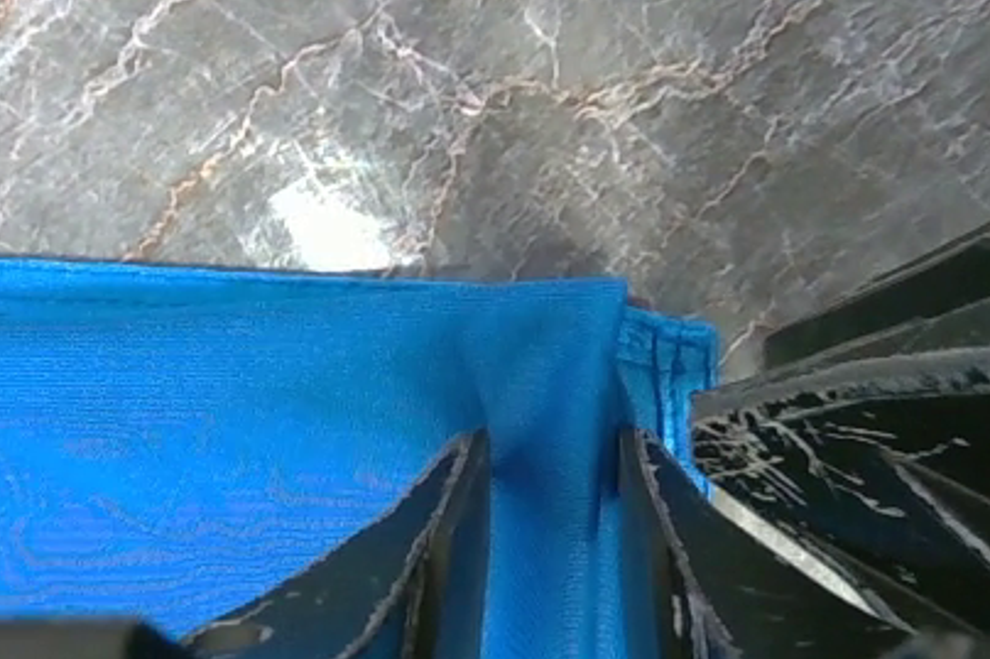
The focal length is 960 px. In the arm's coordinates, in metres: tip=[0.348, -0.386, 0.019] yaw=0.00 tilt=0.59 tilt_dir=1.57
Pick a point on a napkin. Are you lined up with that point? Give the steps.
Napkin: at (133, 405)
Spot straight below the gripper: (552, 454)
Gap right in the image ~ -0.065 m
Gap up in the image ~ 0.008 m
Image right, in the arm's axes = (cos(yaw), sin(yaw)) = (cos(0.00), sin(0.00)) = (1.000, 0.000)
Image up, in the arm's axes = (-sin(yaw), cos(yaw)) = (0.000, 1.000)
Move = gap right * image right + gap up * image up = -0.065 * (1.000, 0.000) + 0.008 * (0.000, 1.000) = (-0.065, 0.008) m
Goal = tip + move = (0.348, -0.386) + (-0.065, 0.008) = (0.283, -0.378) m
Length of the move = sqrt((-0.065)**2 + 0.008**2) = 0.065 m
Lined up (within 0.02 m)? 0.065 >= 0.02, so no
